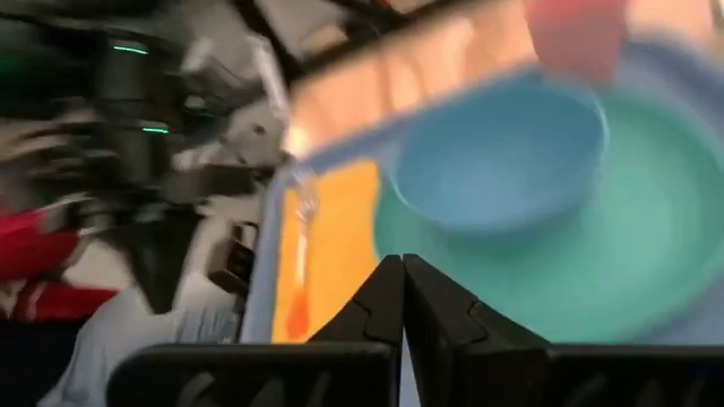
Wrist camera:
Which sits in front relative to the camera, the spot at pixel [620, 146] or the spot at pixel [682, 29]?
The spot at pixel [620, 146].
ok so the spot at pixel [654, 301] and the spot at pixel [261, 318], which one is further away from the camera in this shot
The spot at pixel [261, 318].
Camera-to-spot at pixel [344, 63] range? Roughly is fine.
66 cm.
Find the real distance, not the image one, between the spot at pixel [620, 146] and the spot at pixel [654, 301]. Roughly is fine.
13 cm.
Check which of the spot at pixel [172, 150] and the spot at pixel [335, 187] is farther from the camera.
The spot at pixel [335, 187].
Checking: how far is the spot at pixel [261, 318] from the spot at pixel [344, 63]? Roughly is fine.
48 cm.
